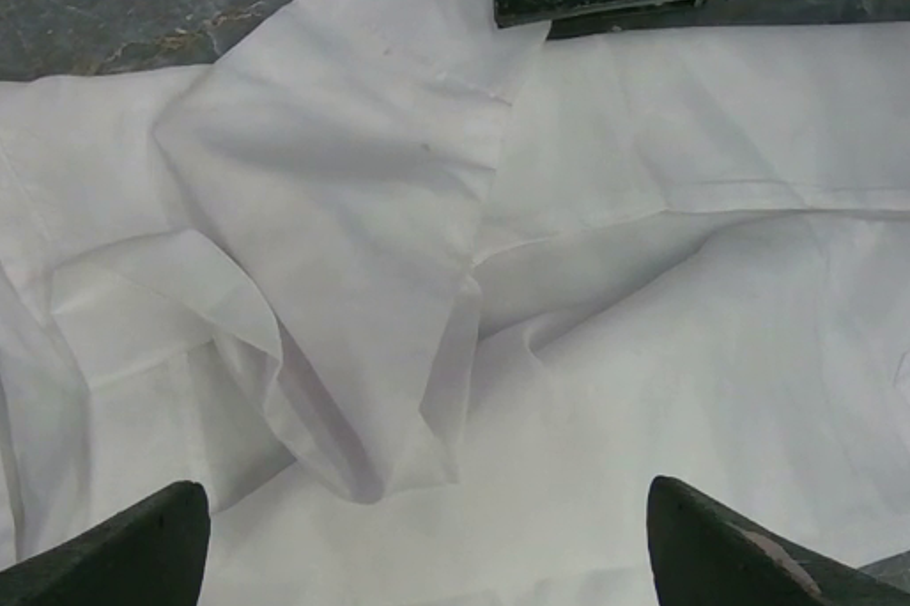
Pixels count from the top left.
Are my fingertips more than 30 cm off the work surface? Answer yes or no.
No
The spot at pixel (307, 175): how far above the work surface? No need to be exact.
Approximately 2 cm
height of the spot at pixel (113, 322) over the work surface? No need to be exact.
Approximately 0 cm
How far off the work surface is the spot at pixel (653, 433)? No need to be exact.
Approximately 3 cm
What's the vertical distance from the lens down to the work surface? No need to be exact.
Approximately 33 cm
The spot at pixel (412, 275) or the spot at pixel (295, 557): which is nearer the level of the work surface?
The spot at pixel (295, 557)
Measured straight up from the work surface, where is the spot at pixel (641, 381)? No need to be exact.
Approximately 4 cm
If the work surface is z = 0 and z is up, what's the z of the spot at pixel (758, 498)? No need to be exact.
Approximately 2 cm
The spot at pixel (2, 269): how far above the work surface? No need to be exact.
Approximately 0 cm
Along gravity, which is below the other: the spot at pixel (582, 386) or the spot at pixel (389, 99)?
The spot at pixel (389, 99)
